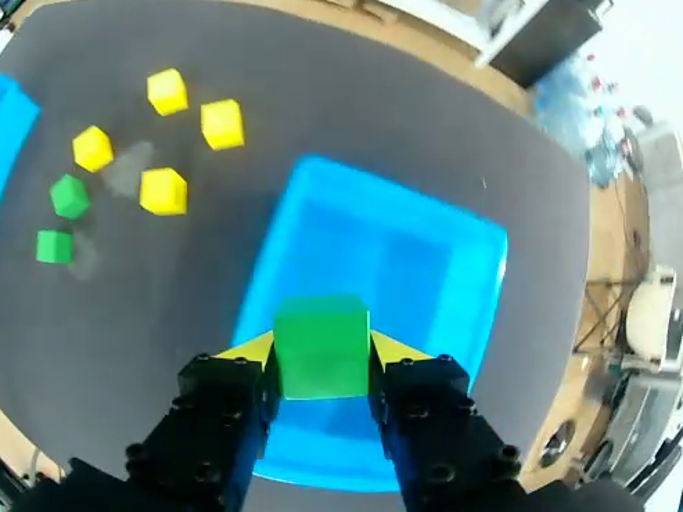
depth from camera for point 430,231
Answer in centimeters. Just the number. 24.6
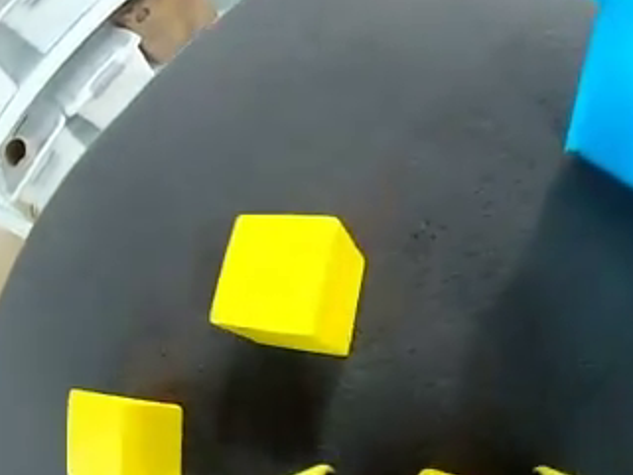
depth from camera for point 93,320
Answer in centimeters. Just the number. 16.1
